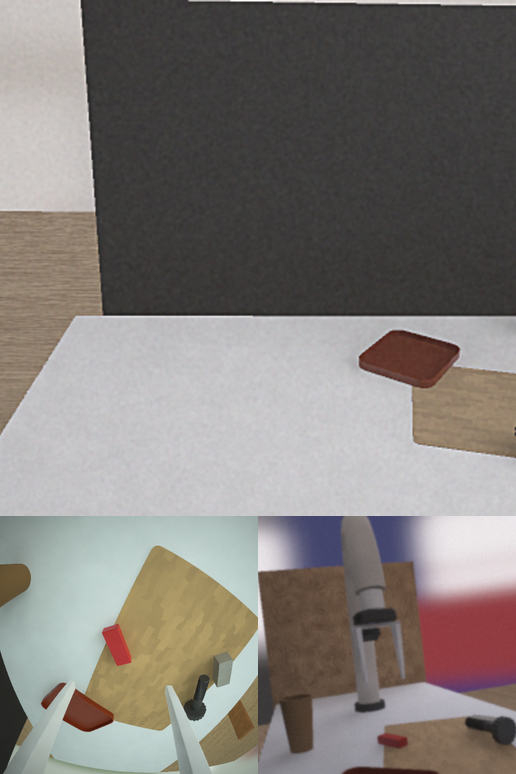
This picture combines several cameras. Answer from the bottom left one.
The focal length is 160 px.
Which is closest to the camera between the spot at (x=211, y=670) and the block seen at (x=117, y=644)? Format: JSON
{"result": "block seen at (x=117, y=644)"}
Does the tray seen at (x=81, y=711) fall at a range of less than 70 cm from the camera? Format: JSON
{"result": true}
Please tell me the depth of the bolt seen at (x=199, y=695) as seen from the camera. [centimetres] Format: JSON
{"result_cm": 25.1}
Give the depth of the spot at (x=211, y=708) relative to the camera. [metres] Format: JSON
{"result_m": 0.327}
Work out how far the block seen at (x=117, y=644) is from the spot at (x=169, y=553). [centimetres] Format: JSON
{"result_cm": 14.1}
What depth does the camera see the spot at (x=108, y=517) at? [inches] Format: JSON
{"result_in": 5.8}
